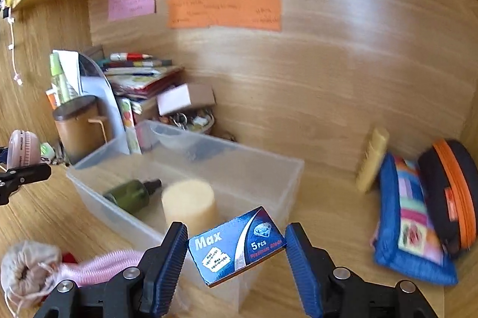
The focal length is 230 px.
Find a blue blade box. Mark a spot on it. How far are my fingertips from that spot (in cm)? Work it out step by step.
Where the fingertips would meet: at (235, 235), depth ≈ 12.9 cm
Blue blade box: at (236, 245), depth ≈ 11.8 cm
Ahead = object depth - fingertip depth = 11.8 - 12.9 = -1.1 cm
Right of the fingertips ≈ 0.0 cm
Down from the fingertips ≈ 0.2 cm
Straight-line distance = √(ahead² + right² + down²) = √((-1.1)² + 0.0² + 0.2²) = 1.1 cm
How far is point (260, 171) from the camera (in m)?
0.292
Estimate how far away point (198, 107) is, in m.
0.381
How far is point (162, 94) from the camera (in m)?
0.375
